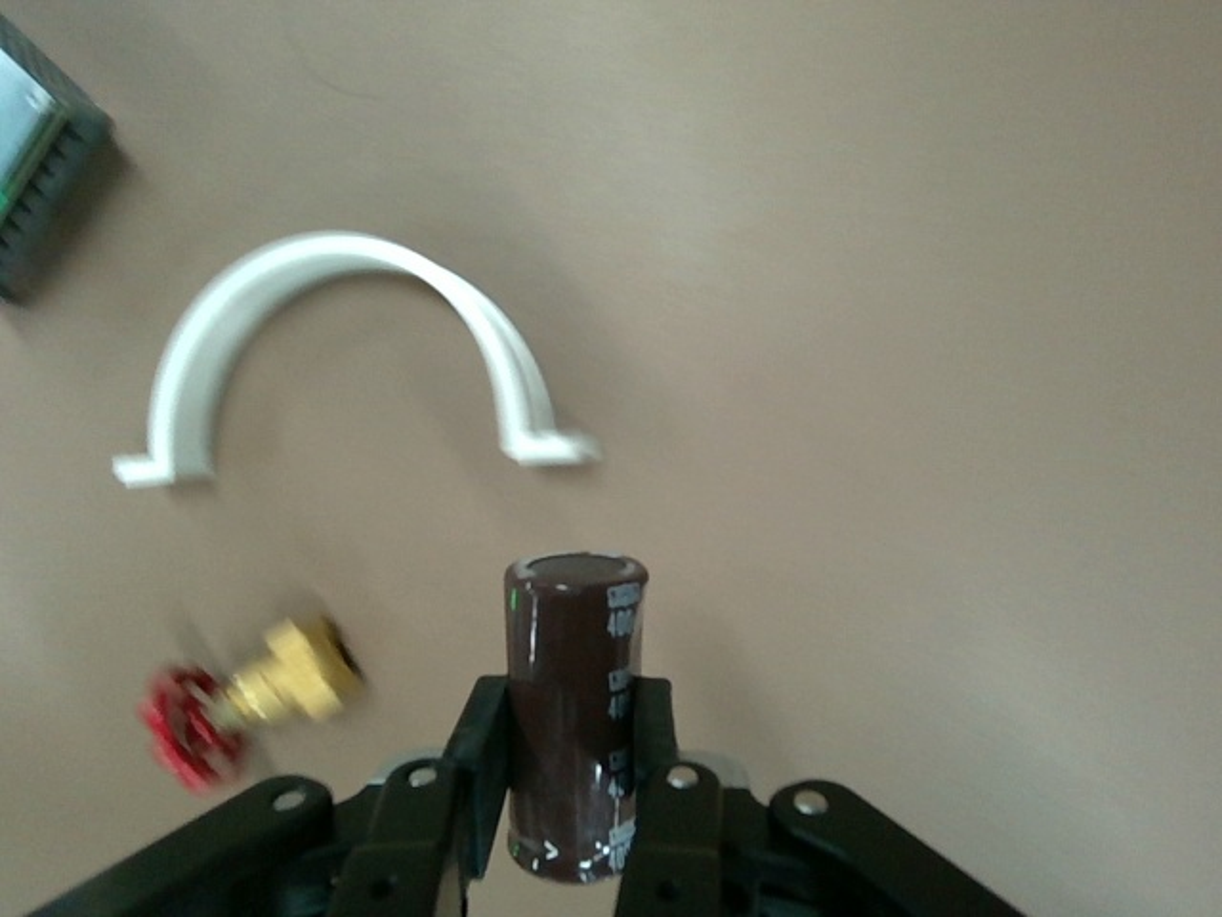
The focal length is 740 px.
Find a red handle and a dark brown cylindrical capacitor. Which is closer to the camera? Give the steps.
Red handle: pixel (180, 728), depth ≈ 29.2 cm
Dark brown cylindrical capacitor: pixel (573, 707), depth ≈ 14.3 cm
Depths: 14.3 < 29.2
Closer: dark brown cylindrical capacitor
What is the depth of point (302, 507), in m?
0.32
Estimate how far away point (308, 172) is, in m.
0.31
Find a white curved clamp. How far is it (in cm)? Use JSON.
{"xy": [191, 377], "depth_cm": 30.5}
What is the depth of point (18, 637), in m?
0.35
